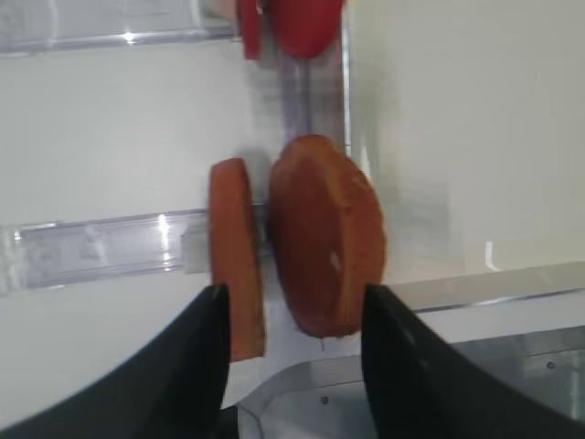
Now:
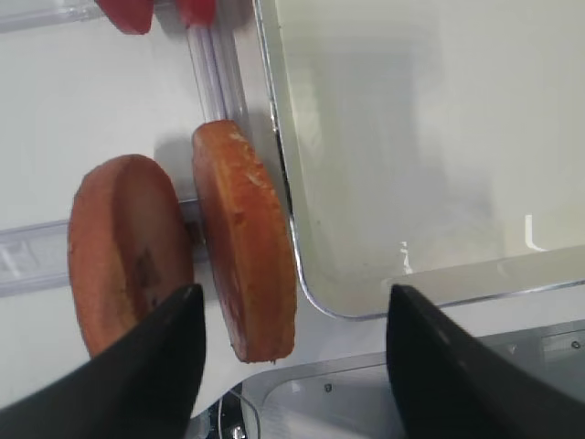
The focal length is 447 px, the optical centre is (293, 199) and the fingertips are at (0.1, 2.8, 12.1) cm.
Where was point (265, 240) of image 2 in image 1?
[368, 229]
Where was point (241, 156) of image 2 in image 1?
[345, 164]
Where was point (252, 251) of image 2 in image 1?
[358, 237]
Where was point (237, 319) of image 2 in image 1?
[323, 300]
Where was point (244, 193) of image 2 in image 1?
[352, 192]
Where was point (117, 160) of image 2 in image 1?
[232, 161]
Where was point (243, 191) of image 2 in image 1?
[351, 190]
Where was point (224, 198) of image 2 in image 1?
[335, 194]
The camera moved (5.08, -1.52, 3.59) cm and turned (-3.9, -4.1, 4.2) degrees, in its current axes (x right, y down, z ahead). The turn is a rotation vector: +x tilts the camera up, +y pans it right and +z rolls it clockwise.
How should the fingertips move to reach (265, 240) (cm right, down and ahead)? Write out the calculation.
Match in image 1: (368, 229)
Lens distortion: small
Corrected for the turn = (368, 229) rotated by (3.9, 4.1, -4.2) degrees = (402, 192)
Disparity in x = 402 - 265 = 137 px
Pixels from centre = 402 - 293 = 109 px
Depth = (focal length * move right - pixels from centre * move ahead) / disparity = (447 * 5.08 - 109 * 3.59) / 137 = (2270.76 - 391.31) / 137 = 1879.45 / 137 = 13.7 cm
Right of the camera = (x - centre x) * depth / focal length = (265 - 293) * 13.7 / 447 = -0.9 cm
Down from the camera = (y - centre y) * depth / focal length = (240 - 199) * 13.7 / 447 = 1.3 cm
Offset = (right, down, depth) - fingertips = (-0.9, 1.3, 13.7) - (0.1, 2.8, 12.1) = (-1.0, -1.5, 1.6) cm
Would closing now pinch that exact spot? no
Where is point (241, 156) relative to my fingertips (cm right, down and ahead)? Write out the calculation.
Match in image 1: (345, 164)
Lens distortion: small
Corrected for the turn = (345, 164) rotated by (3.9, 4.1, -4.2) degrees = (374, 128)
Disparity in x = 374 - 241 = 133 px
Pixels from centre = 374 - 293 = 81 px
Depth = (focal length * move right - pixels from centre * move ahead) / disparity = (447 * 5.08 - 81 * 3.59) / 133 = (2270.76 - 290.79) / 133 = 1979.97 / 133 = 14.9 cm
Right of the camera = (x - centre x) * depth / focal length = (241 - 293) * 14.9 / 447 = -1.7 cm
Down from the camera = (y - centre y) * depth / focal length = (156 - 199) * 14.9 / 447 = -1.4 cm
Offset = (right, down, depth) - fingertips = (-1.7, -1.4, 14.9) - (0.1, 2.8, 12.1) = (-1.8, -4.2, 2.8) cm
Would closing now pinch that exact spot? no
